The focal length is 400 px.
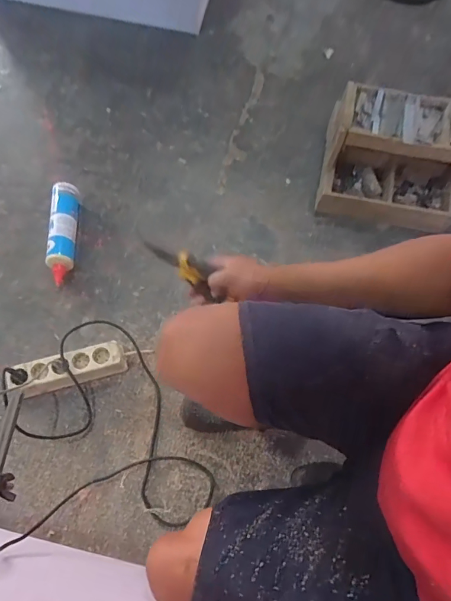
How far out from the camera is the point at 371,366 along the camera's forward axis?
0.437 metres

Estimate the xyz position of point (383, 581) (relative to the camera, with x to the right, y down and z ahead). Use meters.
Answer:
(0.197, 0.349, 0.439)

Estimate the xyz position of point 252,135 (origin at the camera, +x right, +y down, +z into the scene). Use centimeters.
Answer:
(6.9, -43.6, 125.3)

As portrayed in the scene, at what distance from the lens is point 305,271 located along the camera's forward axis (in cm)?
61.0

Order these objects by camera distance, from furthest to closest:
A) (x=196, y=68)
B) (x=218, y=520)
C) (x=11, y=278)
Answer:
(x=196, y=68) → (x=11, y=278) → (x=218, y=520)

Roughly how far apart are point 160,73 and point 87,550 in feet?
4.221

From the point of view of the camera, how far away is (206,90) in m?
1.284

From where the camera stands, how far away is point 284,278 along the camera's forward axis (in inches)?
24.20

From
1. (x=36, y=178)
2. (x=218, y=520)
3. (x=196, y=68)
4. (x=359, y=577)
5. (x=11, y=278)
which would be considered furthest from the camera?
(x=196, y=68)

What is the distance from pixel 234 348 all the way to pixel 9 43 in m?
1.442

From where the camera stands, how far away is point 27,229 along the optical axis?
1.033 metres

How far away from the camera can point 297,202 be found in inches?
46.01

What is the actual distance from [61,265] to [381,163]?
2.886 feet

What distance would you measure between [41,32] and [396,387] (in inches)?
57.99

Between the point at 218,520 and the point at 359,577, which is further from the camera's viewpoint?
the point at 218,520

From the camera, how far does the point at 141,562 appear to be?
0.706 meters

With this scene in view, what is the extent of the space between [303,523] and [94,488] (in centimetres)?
49.1

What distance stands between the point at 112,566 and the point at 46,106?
1.246 meters

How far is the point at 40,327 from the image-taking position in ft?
3.092

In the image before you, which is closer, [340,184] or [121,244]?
[121,244]

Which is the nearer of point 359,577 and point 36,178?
point 359,577

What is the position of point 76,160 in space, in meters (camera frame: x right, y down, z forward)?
(-0.414, -0.361, 1.165)

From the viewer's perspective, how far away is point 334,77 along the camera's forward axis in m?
1.427
